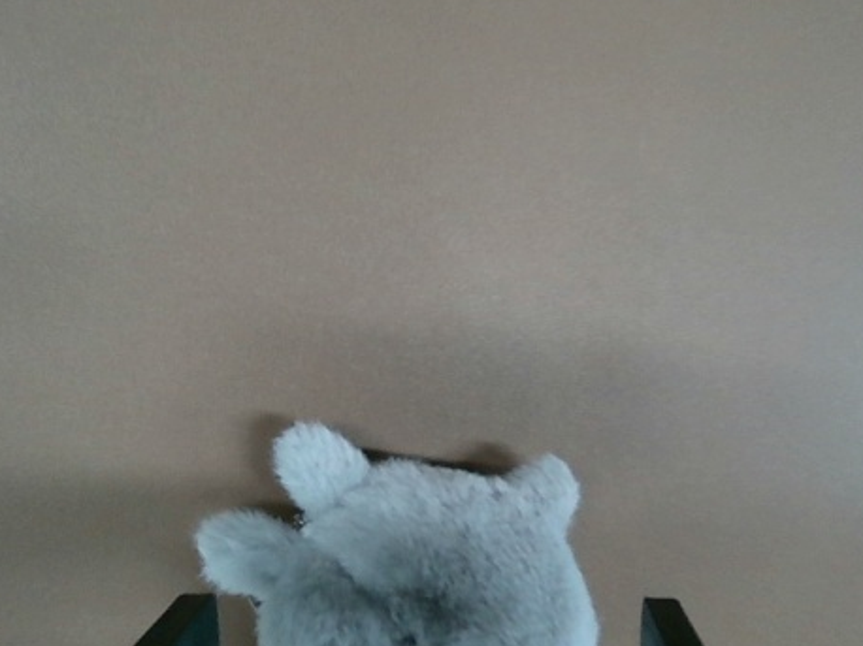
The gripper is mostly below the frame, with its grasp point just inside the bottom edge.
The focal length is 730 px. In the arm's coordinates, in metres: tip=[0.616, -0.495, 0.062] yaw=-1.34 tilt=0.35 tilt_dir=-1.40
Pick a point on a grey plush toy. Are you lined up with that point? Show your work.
Grey plush toy: at (423, 620)
Going straight down, the gripper lands at: (420, 627)
Error right in the image: about 0.001 m
Error up in the image: about 0.001 m
Image right, in the arm's axes = (cos(yaw), sin(yaw)) = (cos(-1.34), sin(-1.34)) = (0.229, -0.973)
Image up, in the arm's axes = (-sin(yaw), cos(yaw)) = (0.973, 0.229)
Move = error right * image right + error up * image up = 0.001 * (0.229, -0.973) + 0.001 * (0.973, 0.229) = (0.001, -0.001) m
New position = tip + move = (0.616, -0.495) + (0.001, -0.001) = (0.617, -0.496) m
Distance to move = sqrt(0.001^2 + (-0.001)^2) = 0.001 m
Lined up (within 0.02 m)? 0.001 < 0.02, so yes
